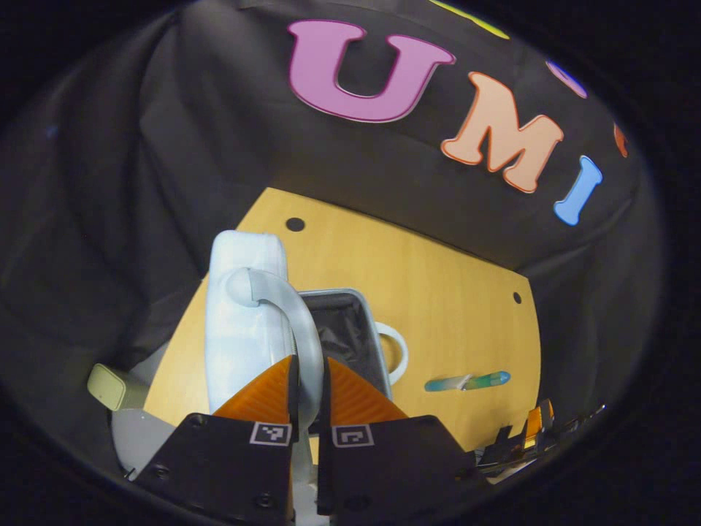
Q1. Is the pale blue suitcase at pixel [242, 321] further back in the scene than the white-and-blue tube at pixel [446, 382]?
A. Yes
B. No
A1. B. No

